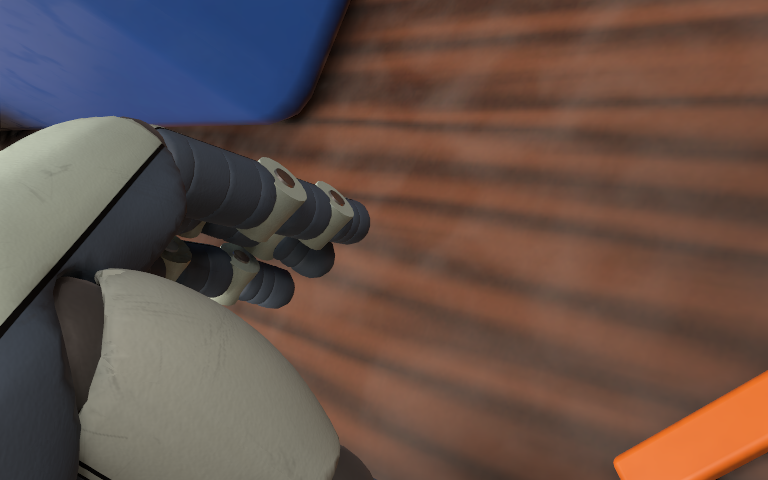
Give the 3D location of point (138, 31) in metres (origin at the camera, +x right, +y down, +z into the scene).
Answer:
(-0.133, -0.113, 0.387)

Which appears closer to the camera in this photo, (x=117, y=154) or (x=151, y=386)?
(x=151, y=386)

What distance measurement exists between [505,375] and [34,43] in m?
0.374

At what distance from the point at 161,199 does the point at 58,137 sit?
0.054 ft

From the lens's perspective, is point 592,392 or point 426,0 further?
point 426,0

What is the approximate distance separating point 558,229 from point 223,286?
175 millimetres

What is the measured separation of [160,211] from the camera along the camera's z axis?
0.101 m

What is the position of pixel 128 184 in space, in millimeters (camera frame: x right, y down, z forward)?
(-35, -8, 98)

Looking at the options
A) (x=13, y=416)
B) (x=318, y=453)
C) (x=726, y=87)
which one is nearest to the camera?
(x=13, y=416)

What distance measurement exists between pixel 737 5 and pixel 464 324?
0.573 ft

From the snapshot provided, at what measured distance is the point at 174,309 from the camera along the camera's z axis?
8.0 centimetres

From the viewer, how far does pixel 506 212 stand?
32.9cm

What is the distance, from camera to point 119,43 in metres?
0.407

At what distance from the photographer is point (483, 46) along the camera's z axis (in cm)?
38.4

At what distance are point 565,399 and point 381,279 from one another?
0.403 ft

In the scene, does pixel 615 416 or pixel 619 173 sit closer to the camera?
pixel 615 416

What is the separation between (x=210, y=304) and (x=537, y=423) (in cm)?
21.9

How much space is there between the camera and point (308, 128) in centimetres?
46.4

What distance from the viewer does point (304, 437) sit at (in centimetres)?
8.6

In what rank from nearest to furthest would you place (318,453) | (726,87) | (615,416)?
(318,453) → (615,416) → (726,87)

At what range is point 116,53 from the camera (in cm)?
42.6

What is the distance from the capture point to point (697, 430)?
0.756ft

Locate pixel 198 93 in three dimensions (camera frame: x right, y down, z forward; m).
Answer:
(-0.115, -0.091, 0.444)
